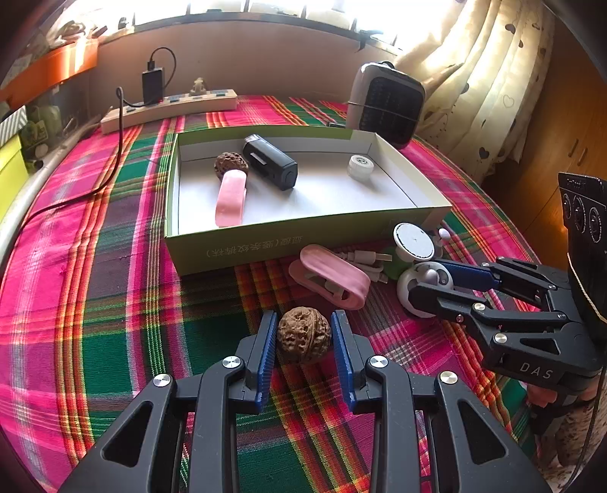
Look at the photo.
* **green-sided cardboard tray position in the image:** [304, 231]
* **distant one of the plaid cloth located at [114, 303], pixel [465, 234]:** Pixel [465, 234]
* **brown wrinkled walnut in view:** Yes
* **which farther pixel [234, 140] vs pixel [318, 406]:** Pixel [234, 140]
